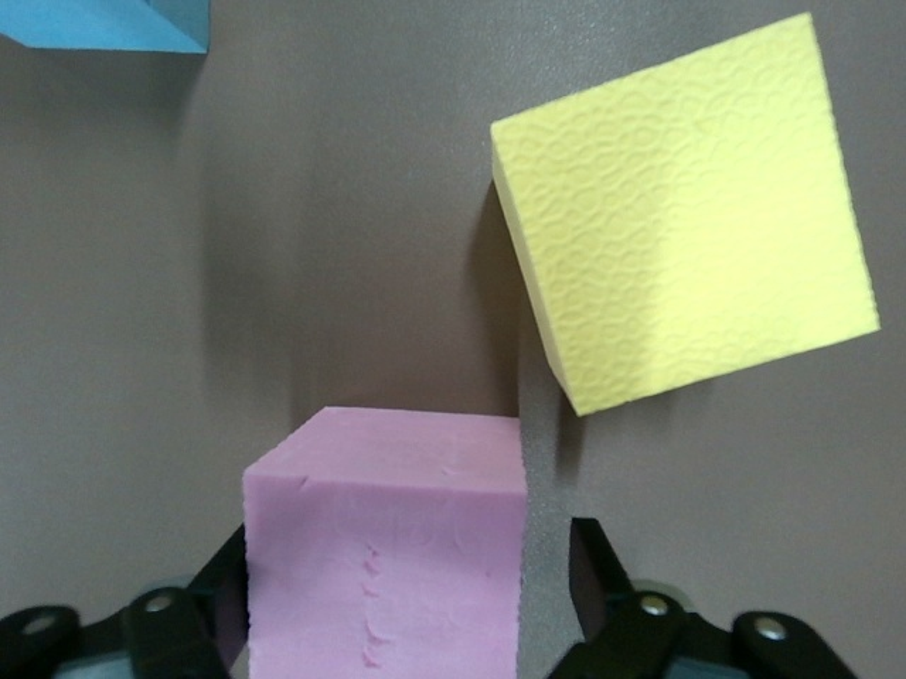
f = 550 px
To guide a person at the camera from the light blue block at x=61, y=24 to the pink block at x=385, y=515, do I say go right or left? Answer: right
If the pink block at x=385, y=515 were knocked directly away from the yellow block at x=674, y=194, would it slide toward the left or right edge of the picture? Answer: left
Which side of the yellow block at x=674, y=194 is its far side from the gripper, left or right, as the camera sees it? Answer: right
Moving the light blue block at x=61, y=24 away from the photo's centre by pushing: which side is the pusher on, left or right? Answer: right
